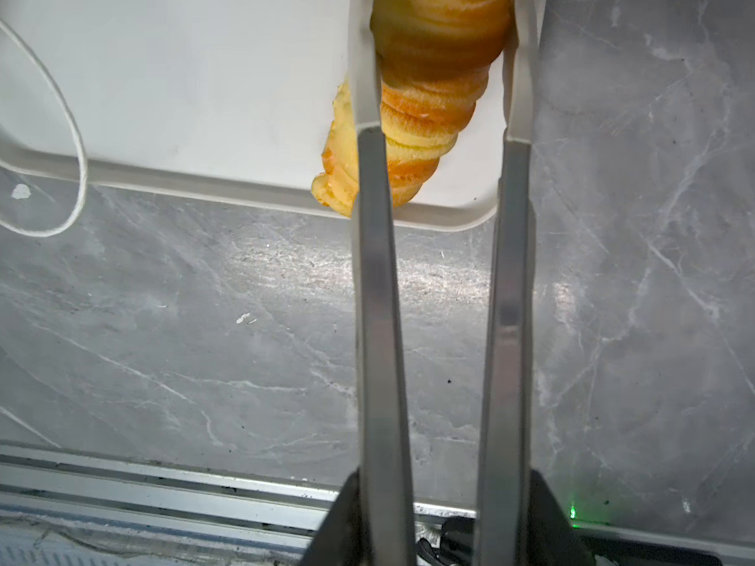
The long twisted stick @ (x=438, y=40) is the target. Does the tray @ (x=197, y=40) need to go farther from the camera or closer to it to reach it? Answer with one word.

closer

To widen the gripper's gap from the tray @ (x=197, y=40), is a move to the left or to the right needed?

right

If the long twisted stick @ (x=438, y=40) were picked up and set down at the tray @ (x=197, y=40), which way would it have moved across the image: left or right?

left

Can you tell me whether the gripper should move up or down in the image to get away from the tray @ (x=197, y=40)?

down

